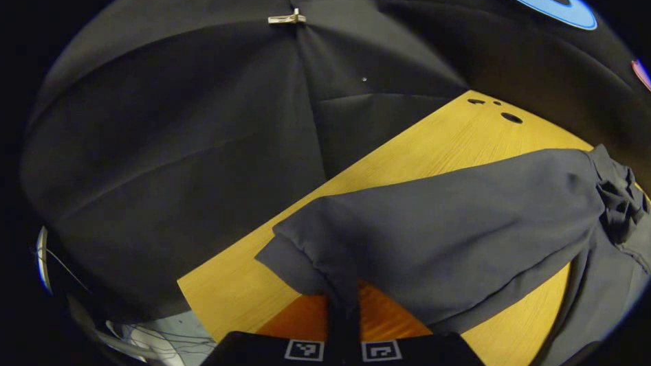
Q1. How far does the yellow wood-grain table near (428, 147) lie from the point of view of this shot?
(1) 0.091 m
(2) 0.133 m
(3) 0.194 m
(4) 0.284 m
A1. 4

Q2. Quick one: pixel (455, 57) nearer the lens than pixel (473, 305)?
(1) Yes
(2) No
A2. 2

Q3. Depth to pixel (424, 242), please.
(1) 0.041 m
(2) 0.160 m
(3) 0.081 m
(4) 0.314 m
A3. 2

